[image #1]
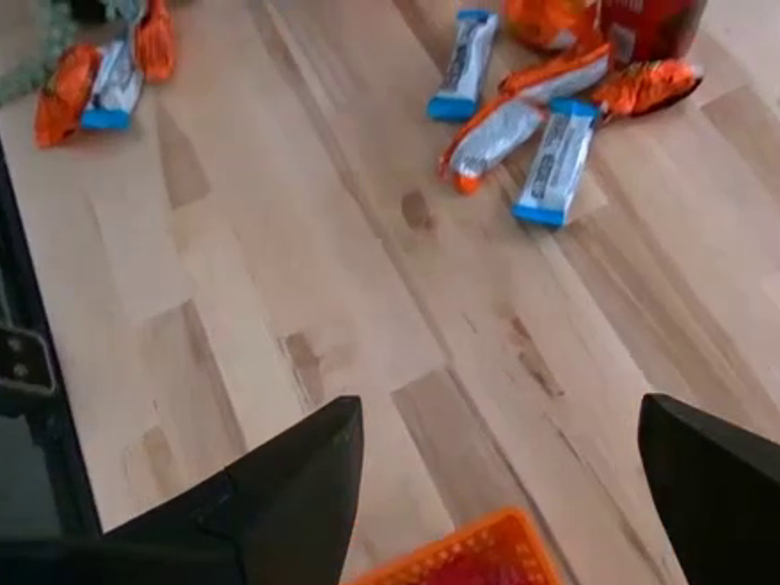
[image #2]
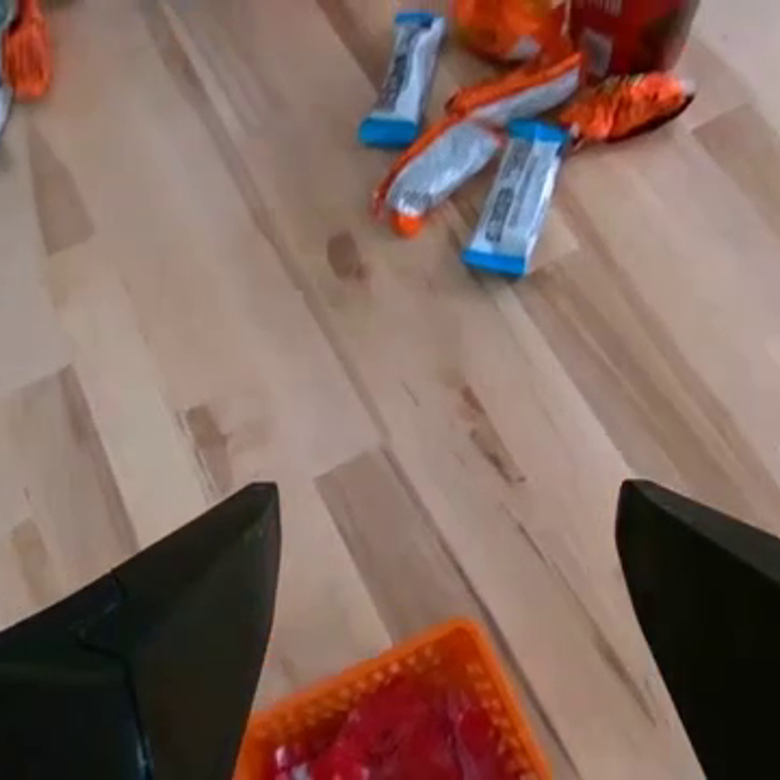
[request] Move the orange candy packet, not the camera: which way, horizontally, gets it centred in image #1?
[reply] left
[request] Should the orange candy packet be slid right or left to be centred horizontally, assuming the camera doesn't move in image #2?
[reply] left
